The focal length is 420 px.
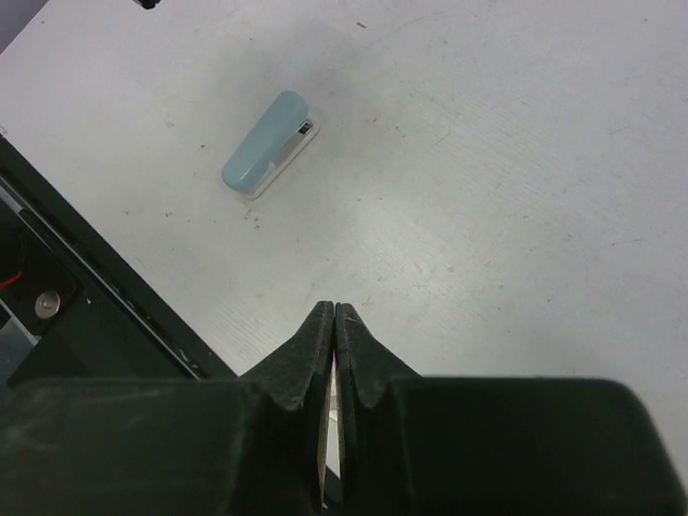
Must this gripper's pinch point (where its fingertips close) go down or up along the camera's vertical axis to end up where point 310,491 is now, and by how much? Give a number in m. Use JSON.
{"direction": "down", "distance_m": 0.020}

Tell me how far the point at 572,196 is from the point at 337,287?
21.5 cm

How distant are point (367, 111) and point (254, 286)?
0.201m

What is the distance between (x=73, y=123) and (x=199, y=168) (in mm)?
186

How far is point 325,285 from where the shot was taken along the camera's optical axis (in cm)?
38.2

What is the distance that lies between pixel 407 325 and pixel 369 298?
40 millimetres

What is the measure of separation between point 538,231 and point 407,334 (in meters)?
0.139

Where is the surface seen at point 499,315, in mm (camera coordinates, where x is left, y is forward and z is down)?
(-129, 345, 48)

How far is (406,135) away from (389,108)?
3.5cm

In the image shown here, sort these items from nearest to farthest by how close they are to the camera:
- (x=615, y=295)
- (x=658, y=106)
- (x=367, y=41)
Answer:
(x=615, y=295) → (x=658, y=106) → (x=367, y=41)

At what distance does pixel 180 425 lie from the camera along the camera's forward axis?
31mm

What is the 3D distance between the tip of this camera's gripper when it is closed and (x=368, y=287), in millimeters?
226

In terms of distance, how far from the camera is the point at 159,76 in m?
0.479

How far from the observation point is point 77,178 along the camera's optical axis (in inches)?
18.55

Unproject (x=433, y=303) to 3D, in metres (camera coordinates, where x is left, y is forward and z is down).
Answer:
(-0.078, 0.358, 0.040)

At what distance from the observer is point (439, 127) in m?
0.393

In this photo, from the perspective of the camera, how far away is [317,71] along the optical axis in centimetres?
43.5

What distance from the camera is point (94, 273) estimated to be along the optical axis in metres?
0.442

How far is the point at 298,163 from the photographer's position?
416 millimetres

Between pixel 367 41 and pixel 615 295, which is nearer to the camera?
pixel 615 295

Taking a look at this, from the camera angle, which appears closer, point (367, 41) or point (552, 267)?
point (552, 267)

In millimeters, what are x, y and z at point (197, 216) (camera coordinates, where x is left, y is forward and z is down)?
(146, 427, -40)

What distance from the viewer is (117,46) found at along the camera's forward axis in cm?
50.3

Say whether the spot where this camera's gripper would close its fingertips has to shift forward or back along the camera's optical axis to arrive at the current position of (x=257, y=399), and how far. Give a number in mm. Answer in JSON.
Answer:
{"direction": "back", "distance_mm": 116}

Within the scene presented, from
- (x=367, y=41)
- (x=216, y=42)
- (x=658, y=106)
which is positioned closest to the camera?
(x=658, y=106)

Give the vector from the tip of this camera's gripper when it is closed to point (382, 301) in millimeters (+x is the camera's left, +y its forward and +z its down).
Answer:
(-38, 219, 20)
